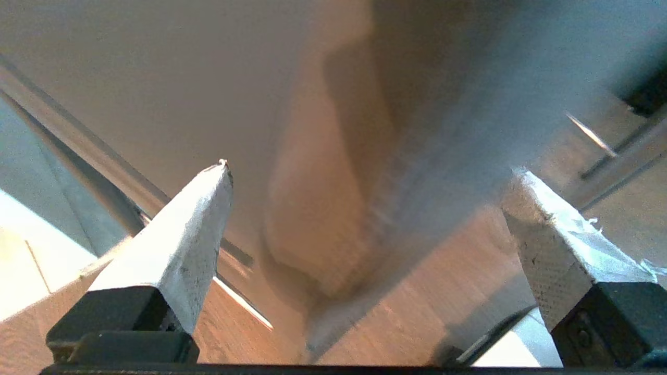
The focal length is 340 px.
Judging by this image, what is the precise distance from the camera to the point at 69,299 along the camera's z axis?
0.67 m

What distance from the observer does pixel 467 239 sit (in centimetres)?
91.6

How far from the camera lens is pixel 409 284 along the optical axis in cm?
82.3
